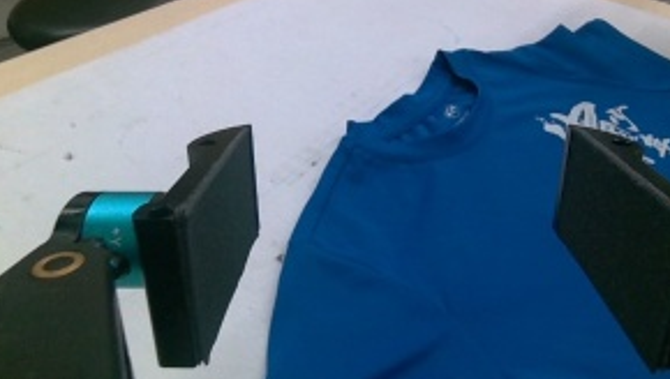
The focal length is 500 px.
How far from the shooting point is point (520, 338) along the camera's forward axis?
23.1cm

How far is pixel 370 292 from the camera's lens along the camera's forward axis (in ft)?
0.813

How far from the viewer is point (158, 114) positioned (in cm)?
35.1

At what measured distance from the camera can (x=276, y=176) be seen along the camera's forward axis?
310 millimetres

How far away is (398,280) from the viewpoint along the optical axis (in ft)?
0.829

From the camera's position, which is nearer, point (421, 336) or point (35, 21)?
point (421, 336)

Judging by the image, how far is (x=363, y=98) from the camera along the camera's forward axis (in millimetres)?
374

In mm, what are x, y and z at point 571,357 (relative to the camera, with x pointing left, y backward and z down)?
(-107, -225, 76)

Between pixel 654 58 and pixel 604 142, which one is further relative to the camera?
pixel 654 58

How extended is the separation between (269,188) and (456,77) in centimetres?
18.1

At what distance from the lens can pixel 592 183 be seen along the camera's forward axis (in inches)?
3.71

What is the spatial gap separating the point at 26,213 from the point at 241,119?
0.138m

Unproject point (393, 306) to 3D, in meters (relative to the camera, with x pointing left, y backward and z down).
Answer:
(-0.028, -0.242, 0.055)

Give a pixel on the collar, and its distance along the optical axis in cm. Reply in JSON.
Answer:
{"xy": [449, 109], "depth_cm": 35.5}

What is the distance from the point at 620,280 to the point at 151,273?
7.7 cm

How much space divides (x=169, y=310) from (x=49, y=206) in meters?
0.250

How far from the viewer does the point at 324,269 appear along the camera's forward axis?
0.258 metres

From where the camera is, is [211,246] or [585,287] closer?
[211,246]
